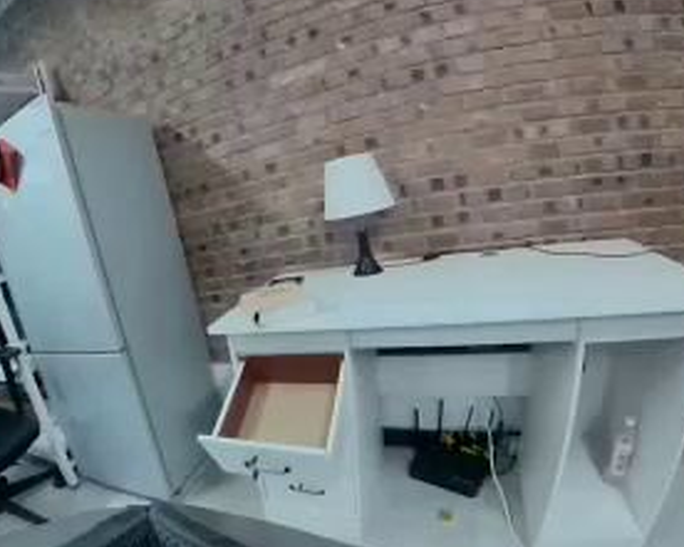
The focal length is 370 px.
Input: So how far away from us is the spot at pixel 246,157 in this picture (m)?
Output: 1.43 meters
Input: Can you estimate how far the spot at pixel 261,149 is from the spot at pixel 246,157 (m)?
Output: 0.07 meters
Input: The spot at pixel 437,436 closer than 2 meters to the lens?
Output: yes
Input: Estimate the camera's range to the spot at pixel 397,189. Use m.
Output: 1.40 meters
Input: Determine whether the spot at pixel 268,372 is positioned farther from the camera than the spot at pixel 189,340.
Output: no
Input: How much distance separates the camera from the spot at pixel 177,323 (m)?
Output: 1.38 meters
